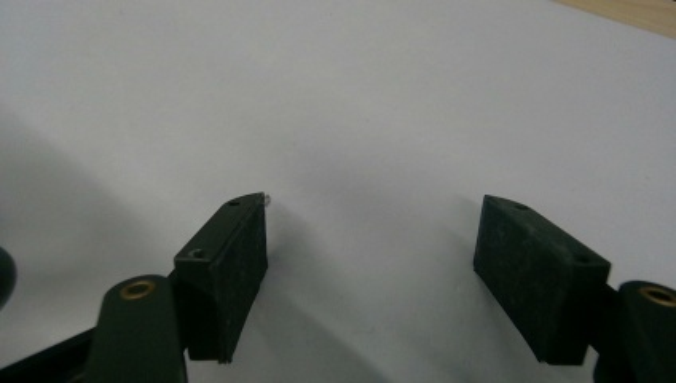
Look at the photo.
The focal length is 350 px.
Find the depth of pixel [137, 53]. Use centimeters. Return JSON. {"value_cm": 15.7}
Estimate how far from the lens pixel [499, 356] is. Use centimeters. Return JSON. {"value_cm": 9.2}
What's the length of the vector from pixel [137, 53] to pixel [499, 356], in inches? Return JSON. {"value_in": 7.2}
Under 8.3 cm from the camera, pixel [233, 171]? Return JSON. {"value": false}
